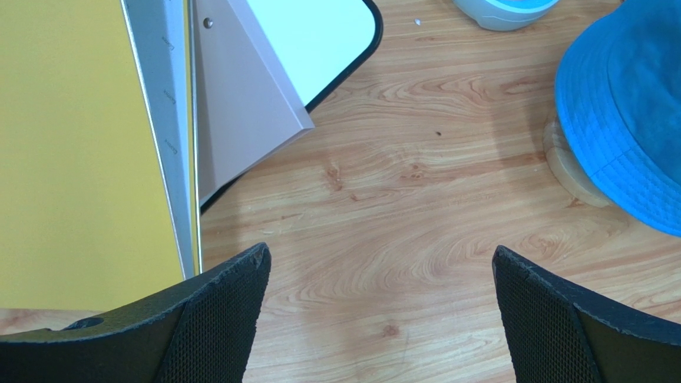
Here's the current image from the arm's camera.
To protect a centred gripper from the blue bucket hat at (655, 76), on which side should a bumper pad go, left or right? Format: JSON
Answer: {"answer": "right"}
If the camera were level and pointing due south, would the blue bucket hat at (655, 76) be toward the west or east? Format: JSON
Answer: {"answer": "west"}
Was the camera aimed too far left to have the wooden stand at (567, 169) centred? Format: JSON
Answer: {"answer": "yes"}
